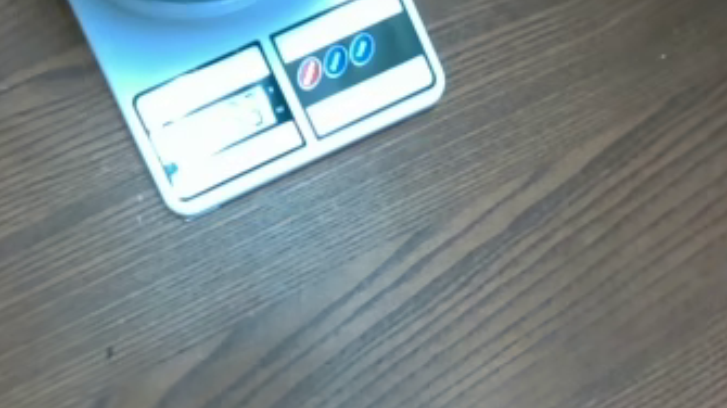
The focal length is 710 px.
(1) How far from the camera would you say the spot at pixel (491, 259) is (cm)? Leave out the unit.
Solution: 36.8
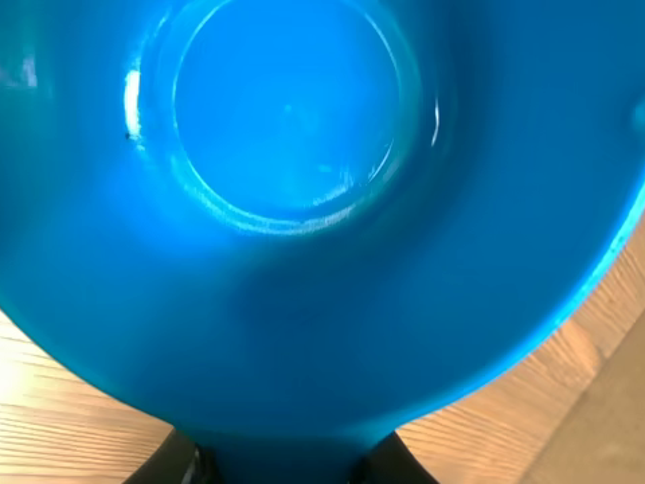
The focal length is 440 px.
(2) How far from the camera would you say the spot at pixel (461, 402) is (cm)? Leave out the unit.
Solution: 53.2
